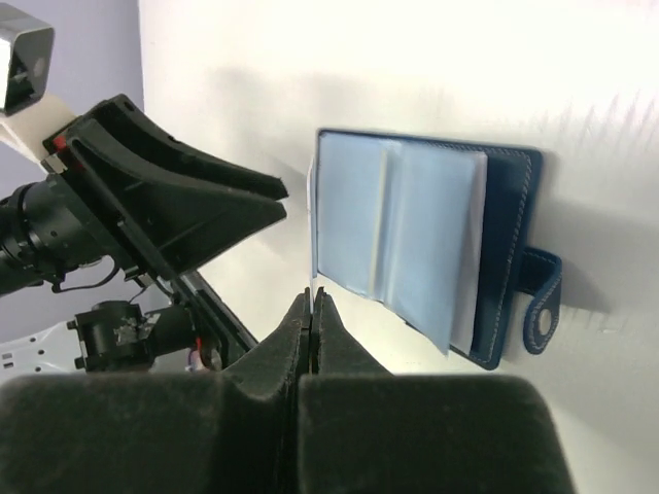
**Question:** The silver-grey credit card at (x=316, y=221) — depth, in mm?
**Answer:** 288

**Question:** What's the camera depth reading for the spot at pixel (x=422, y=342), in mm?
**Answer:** 235

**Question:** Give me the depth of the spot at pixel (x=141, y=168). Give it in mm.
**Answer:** 221

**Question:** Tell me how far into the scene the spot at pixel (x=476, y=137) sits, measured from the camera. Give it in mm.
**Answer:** 188

